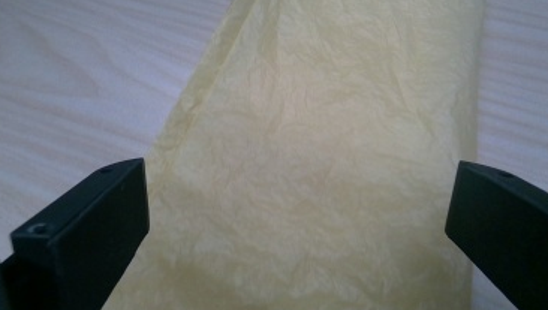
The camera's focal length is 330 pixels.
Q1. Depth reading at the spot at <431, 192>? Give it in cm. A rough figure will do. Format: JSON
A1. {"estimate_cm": 13}

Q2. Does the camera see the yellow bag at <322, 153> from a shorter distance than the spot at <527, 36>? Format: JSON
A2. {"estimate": true}

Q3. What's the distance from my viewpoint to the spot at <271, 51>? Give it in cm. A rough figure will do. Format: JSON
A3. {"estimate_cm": 16}

